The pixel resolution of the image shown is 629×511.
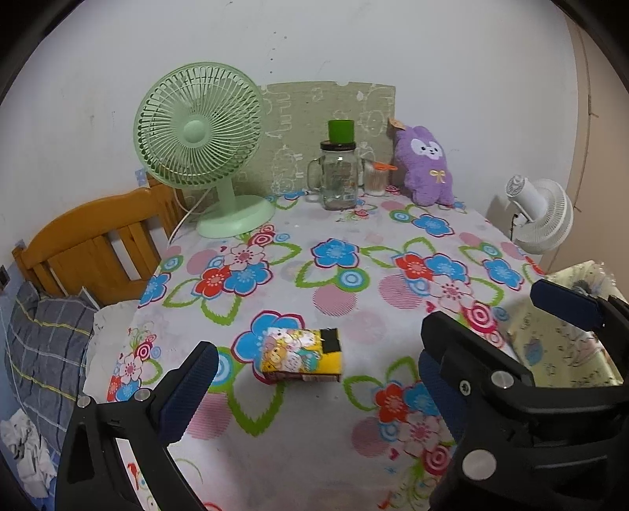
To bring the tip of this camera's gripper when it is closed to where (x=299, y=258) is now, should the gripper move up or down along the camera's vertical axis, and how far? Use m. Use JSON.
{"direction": "up", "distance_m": 0.059}

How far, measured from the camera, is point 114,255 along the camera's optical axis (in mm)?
566

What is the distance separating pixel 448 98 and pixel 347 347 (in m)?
0.705

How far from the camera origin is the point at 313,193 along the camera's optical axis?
22.89 inches

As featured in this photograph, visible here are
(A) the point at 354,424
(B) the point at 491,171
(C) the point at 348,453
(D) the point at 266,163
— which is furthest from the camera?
(B) the point at 491,171

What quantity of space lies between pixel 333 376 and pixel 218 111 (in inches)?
14.46

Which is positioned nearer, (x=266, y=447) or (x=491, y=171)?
(x=266, y=447)

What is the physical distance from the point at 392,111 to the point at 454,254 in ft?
1.342

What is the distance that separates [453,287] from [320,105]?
48.7 cm

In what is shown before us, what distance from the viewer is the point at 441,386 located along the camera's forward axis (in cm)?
7.1

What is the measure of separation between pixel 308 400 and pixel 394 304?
15.6cm

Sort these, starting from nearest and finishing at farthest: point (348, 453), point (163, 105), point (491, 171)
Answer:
point (348, 453) → point (163, 105) → point (491, 171)

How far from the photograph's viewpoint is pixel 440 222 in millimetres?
448

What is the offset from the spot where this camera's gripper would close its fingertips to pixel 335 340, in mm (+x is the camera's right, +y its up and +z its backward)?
(18, -28, -96)

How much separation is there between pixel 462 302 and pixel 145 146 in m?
0.525

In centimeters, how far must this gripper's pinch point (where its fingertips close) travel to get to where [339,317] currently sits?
15.1

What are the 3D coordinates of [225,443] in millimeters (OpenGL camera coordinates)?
(-82, -152, -167)

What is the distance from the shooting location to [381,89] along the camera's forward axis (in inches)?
17.95

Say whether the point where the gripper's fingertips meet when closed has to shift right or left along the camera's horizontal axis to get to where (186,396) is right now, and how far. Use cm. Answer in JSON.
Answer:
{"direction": "left", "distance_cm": 5.0}

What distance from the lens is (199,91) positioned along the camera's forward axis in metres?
0.240

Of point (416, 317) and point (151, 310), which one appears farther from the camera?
point (151, 310)

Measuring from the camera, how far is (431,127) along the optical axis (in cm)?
53.0

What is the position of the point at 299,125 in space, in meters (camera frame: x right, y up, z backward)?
(-0.042, 0.353, -0.496)

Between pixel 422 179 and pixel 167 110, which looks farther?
pixel 422 179

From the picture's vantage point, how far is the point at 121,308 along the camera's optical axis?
420mm

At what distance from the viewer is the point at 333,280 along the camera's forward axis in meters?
0.328

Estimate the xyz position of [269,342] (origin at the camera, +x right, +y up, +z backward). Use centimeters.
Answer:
(-4.7, -6.6, -22.7)
